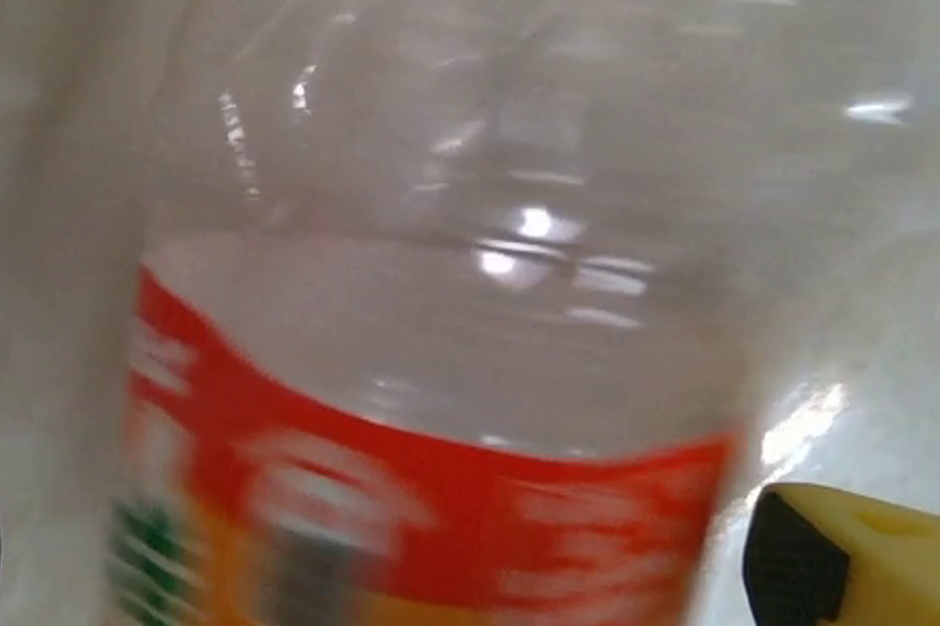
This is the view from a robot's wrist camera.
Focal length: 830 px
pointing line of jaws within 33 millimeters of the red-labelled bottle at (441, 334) Yes
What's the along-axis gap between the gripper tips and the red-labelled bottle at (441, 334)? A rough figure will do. Looks like 0.02 meters.
